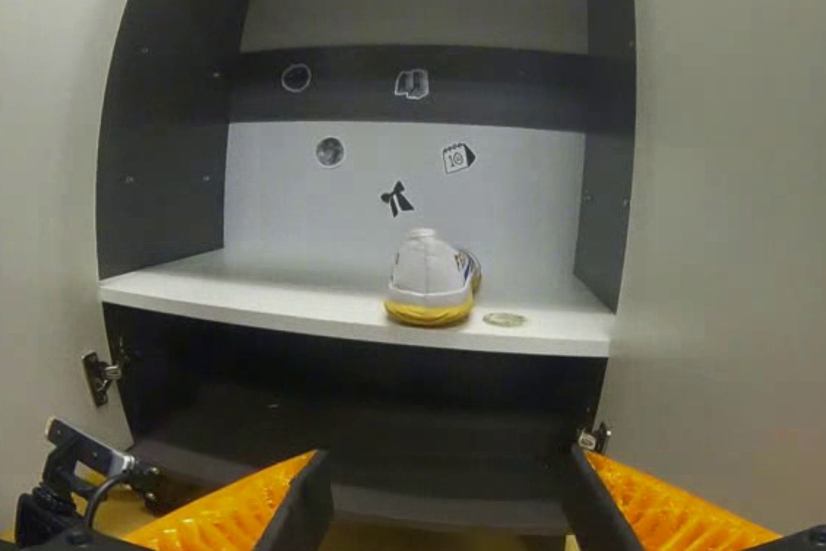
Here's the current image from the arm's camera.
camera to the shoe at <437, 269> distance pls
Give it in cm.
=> Estimated at 33.5 centimetres.
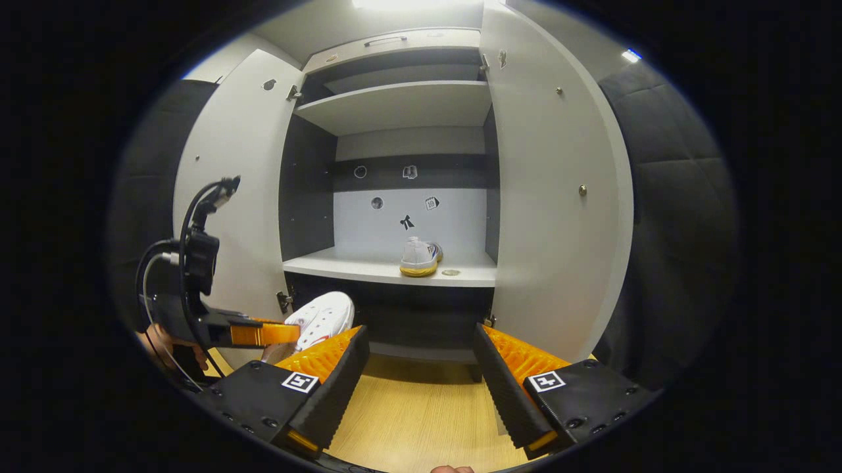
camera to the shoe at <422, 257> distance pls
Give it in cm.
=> Estimated at 36.1 centimetres.
